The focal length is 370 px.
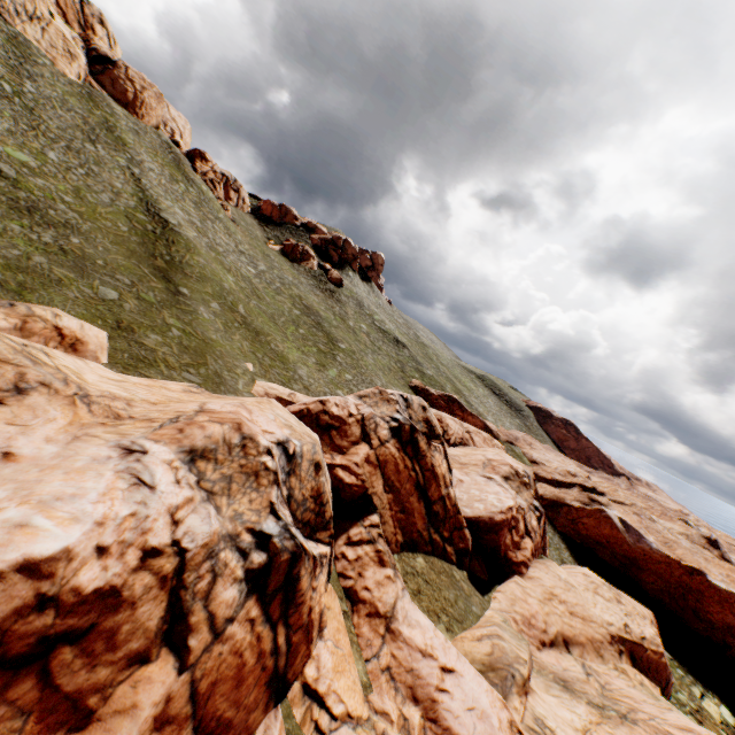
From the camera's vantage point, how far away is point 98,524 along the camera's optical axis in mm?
8195

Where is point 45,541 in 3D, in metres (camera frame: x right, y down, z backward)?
(-6.40, 3.46, -7.30)

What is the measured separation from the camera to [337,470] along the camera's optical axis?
72.9 feet

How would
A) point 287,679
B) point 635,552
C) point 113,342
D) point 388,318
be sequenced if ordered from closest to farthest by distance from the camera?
1. point 287,679
2. point 113,342
3. point 635,552
4. point 388,318

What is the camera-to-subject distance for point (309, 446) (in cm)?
1647

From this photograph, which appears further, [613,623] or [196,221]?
[196,221]

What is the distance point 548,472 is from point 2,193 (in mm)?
66216

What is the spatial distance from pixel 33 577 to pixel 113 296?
71.7 feet

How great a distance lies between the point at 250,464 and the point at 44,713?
23.4 ft

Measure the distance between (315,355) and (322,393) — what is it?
23.7 ft

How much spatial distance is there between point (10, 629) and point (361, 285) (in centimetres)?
7188

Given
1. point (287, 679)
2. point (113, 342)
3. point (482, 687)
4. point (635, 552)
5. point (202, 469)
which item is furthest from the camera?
point (635, 552)

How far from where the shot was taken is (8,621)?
6.65m

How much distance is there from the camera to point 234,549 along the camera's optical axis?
11.2 m

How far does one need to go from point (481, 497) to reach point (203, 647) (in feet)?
85.7

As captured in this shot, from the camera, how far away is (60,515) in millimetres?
8062

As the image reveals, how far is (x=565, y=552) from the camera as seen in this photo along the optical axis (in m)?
41.1

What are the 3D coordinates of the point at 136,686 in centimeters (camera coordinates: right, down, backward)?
(-528, 727, -838)

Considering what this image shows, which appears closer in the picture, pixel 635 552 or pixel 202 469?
pixel 202 469

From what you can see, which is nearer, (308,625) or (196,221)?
(308,625)

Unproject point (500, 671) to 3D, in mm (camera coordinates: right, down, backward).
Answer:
(6503, 14891, -18016)

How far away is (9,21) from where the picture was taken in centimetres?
3944

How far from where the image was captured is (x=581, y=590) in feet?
102
